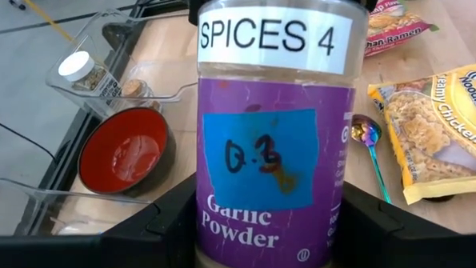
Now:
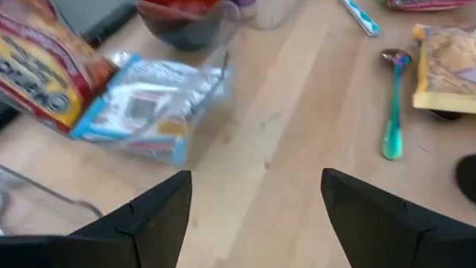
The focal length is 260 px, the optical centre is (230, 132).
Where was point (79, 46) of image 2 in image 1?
hidden
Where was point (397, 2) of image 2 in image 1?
hidden
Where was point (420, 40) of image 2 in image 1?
[379, 103]
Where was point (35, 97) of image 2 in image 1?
out of view
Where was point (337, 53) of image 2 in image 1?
hidden
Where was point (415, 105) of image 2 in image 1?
[407, 199]
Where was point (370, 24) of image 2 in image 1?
hidden
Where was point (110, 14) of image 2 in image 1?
[54, 172]
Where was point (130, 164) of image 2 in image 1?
out of view
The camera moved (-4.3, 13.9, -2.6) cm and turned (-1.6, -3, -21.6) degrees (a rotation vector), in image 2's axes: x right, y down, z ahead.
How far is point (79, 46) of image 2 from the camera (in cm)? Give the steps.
In image 1: hidden, so can't triangulate
Estimated depth: about 29.7 cm
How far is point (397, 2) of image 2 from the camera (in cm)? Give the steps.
In image 1: hidden, so can't triangulate
Estimated depth: about 36.3 cm
